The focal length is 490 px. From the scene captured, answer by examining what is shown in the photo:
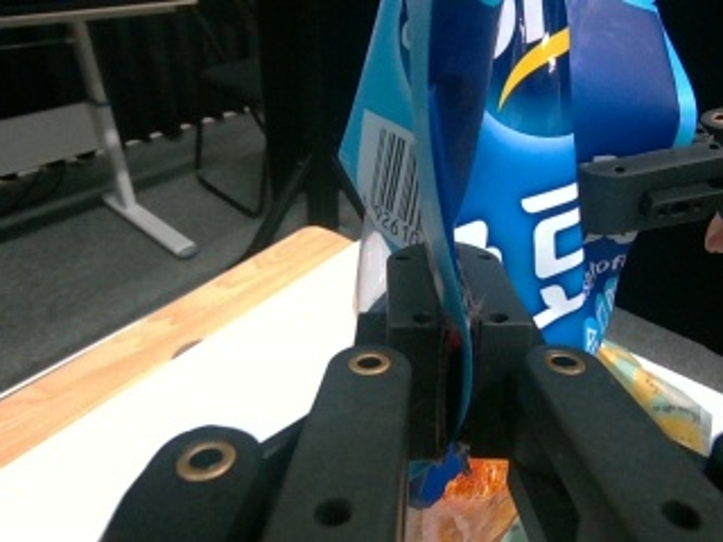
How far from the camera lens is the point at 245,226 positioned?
5.736 feet

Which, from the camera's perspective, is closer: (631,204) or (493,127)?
(493,127)

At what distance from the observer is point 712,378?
44.64 inches

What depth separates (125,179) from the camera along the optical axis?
1702 mm

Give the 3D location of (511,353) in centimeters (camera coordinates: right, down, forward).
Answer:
(2.4, 1.3, 7.8)

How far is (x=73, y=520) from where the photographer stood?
0.333 metres

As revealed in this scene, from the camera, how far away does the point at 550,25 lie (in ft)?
0.340

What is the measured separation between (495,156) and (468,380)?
5.8 cm

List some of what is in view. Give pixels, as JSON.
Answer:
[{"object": "film", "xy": [500, 170]}, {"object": "barcode panel", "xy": [394, 179]}]

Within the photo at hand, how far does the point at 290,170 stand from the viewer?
1550 millimetres

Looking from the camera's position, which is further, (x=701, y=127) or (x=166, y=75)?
(x=166, y=75)

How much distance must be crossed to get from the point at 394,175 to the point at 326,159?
1.444 metres

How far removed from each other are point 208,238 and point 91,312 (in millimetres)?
437

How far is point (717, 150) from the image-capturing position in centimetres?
13.1

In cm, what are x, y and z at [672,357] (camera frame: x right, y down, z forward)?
(78.2, 21.9, 117.9)

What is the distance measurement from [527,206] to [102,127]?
5.769 ft

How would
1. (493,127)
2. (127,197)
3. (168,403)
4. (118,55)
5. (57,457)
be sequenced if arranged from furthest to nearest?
(118,55) > (127,197) > (168,403) > (57,457) > (493,127)

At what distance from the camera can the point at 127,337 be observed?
49.2cm
